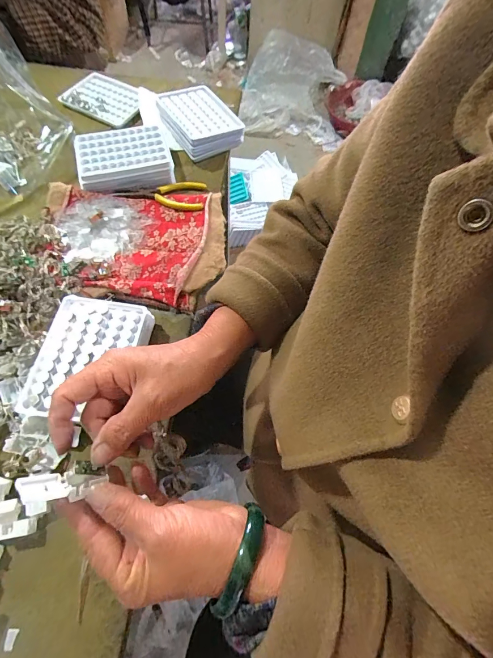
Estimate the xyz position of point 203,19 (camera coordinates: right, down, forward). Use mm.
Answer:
(-258, -1865, 2001)

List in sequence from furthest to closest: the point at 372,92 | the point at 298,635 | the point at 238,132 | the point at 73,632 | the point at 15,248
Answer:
the point at 372,92, the point at 238,132, the point at 15,248, the point at 73,632, the point at 298,635

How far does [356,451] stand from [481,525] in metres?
0.07

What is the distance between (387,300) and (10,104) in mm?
681

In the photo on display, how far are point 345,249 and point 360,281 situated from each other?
22 mm

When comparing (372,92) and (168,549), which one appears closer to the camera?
(168,549)

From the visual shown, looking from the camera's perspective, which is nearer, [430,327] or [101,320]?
[430,327]

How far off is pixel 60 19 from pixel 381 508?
101.2 cm

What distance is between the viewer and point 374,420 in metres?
0.20

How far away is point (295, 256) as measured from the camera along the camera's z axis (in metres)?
0.31

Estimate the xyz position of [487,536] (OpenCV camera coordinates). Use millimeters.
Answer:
(112, 97, 155)

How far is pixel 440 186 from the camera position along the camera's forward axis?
12.4 centimetres

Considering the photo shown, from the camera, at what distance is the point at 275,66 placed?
161.7 centimetres

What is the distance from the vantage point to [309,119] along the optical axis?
1679 mm

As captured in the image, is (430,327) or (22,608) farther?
(22,608)

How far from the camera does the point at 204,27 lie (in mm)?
1970

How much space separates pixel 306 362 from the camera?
0.720 feet

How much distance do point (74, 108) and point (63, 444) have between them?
0.57 m

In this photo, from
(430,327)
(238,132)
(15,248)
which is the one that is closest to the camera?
(430,327)

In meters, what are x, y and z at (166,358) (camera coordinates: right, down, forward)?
(-0.061, 0.023, 0.256)

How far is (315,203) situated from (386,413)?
20.4 cm

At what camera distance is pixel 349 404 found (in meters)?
0.21

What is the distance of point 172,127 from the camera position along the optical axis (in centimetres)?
51.4
